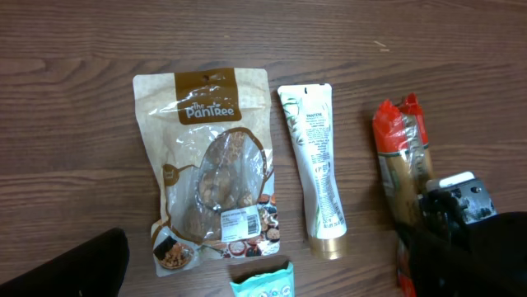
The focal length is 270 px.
**Question:** Please state where the package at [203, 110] is relative to the camera as three numbers (x, y, z) in inches, using axes x right, y down, z forward.
**Answer:** (-2.7, -1.7, 11.6)

**Question:** What is the 3D position of the printed white label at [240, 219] relative to the camera, given as x, y, z in inches with axes x right, y down, z forward?
**Answer:** (-1.1, 3.3, 12.4)

